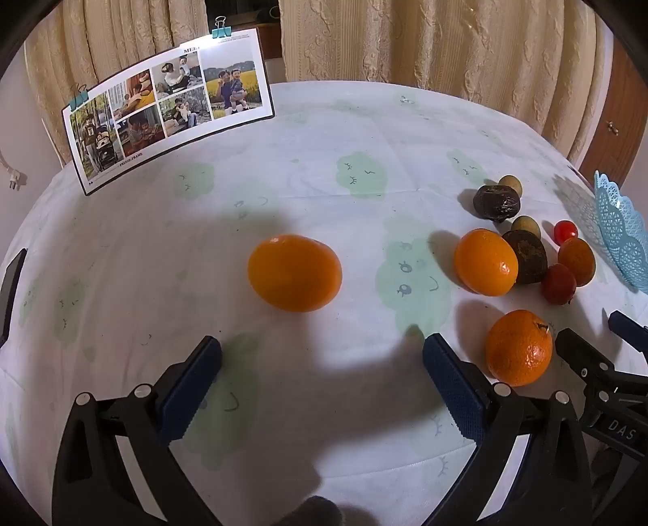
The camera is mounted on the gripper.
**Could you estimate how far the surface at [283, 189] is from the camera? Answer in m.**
Estimated at 0.184 metres.

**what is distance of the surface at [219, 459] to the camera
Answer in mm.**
It's roughly 79 millimetres from the lens.

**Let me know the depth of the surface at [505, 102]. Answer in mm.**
Close to 512 millimetres.

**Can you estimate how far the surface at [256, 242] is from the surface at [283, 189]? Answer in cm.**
About 5.6 centimetres.

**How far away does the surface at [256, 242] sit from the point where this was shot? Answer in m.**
It's about 0.152 metres away.

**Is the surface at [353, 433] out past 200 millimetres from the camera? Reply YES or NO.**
NO

